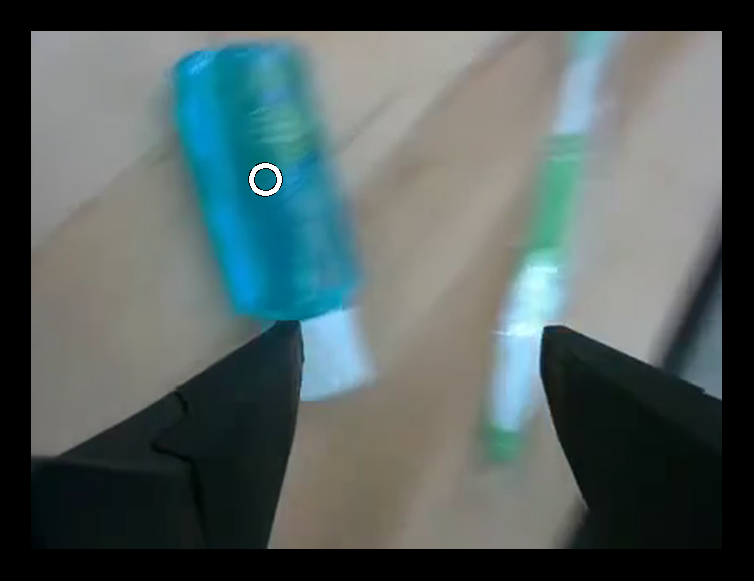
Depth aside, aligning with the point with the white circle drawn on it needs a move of 4 centimeters left and 3 centimeters up.
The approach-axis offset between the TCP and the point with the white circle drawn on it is 3 centimeters.
